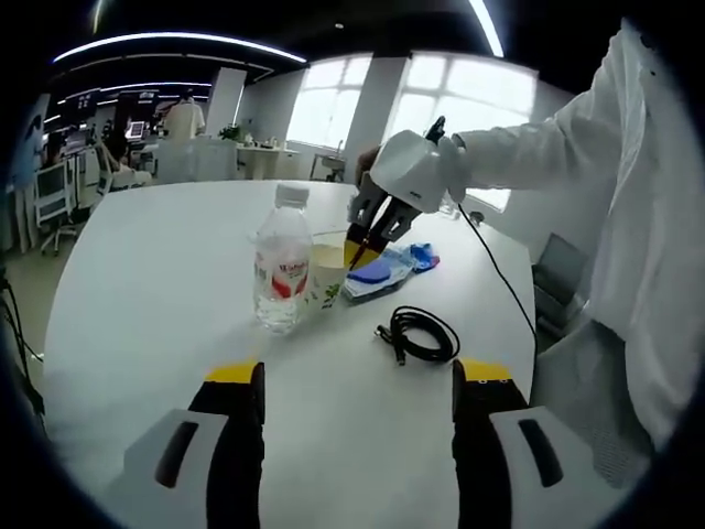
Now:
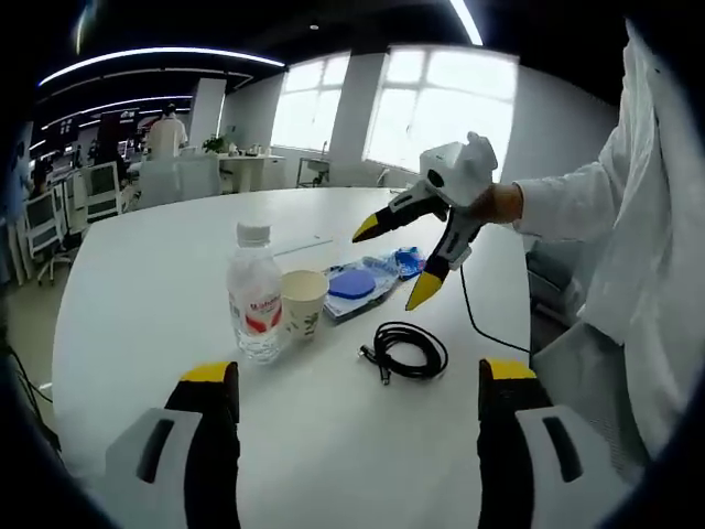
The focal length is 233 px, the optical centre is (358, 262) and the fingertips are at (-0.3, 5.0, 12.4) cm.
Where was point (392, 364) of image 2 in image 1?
[408, 345]
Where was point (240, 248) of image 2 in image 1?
[277, 209]
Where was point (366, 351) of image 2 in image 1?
[382, 330]
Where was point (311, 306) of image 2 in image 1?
[334, 275]
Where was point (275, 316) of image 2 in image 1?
[301, 283]
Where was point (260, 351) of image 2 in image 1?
[278, 321]
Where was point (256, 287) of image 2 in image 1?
[286, 250]
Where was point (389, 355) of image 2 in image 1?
[405, 336]
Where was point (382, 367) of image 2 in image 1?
[397, 348]
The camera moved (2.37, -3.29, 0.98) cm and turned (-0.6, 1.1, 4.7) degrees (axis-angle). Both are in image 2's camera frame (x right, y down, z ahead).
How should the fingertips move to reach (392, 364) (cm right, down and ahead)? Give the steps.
Match in image 1: (408, 345)
Lens distortion: too large to triangulate
Depth by eye ≈ 27.9 cm
Right of the camera ≈ 4.4 cm
Down from the camera ≈ 13.3 cm
Offset = (right, down, depth) - fingertips = (4.4, 13.3, 27.9) - (-0.3, 5.0, 12.4) = (4.7, 8.3, 15.5) cm
Would closing now pinch that exact spot? no
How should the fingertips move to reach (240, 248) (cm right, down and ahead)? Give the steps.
Match in image 1: (277, 209)
Lens distortion: small
With the camera's turn undone = (277, 209) rotated by (0.6, -1.1, -4.7) degrees = (268, 213)
Disparity in y = 213 - 248 = -35 px
Pixels from centre = 213 - 262 = -49 px
Depth = (focal length × move down - pixels from centre × move ahead) / disparity = (233 × (-3.29) - (-49) × 0.98) / (-35) = (-766.57 - (-48.02)) / (-35) = -718.55 / (-35) = 20.5 cm
Right of the camera ≈ -11.5 cm
Down from the camera ≈ -1.3 cm
Offset = (right, down, depth) - fingertips = (-11.5, -1.3, 20.5) - (-0.3, 5.0, 12.4) = (-11.2, -6.3, 8.1) cm
Would closing now pinch that exact spot? no
